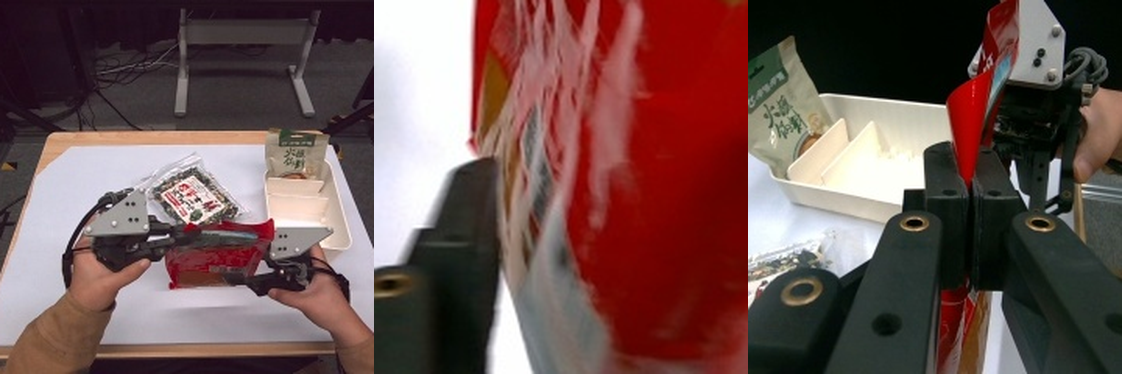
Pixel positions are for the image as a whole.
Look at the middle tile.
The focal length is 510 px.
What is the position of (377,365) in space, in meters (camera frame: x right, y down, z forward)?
(-0.020, 0.020, 0.056)

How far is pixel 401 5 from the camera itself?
1.394 ft

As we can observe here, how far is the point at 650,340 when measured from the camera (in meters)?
0.067

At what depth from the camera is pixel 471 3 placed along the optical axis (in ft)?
1.394

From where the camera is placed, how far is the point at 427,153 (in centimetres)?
29.6

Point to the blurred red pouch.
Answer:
(742, 172)

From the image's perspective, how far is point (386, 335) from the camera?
0.199 ft

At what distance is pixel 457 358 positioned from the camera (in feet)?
0.234

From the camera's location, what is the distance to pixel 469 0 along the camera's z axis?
430 mm

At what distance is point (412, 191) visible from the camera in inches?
10.82

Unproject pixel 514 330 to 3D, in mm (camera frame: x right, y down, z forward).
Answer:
(-20, 60, 218)
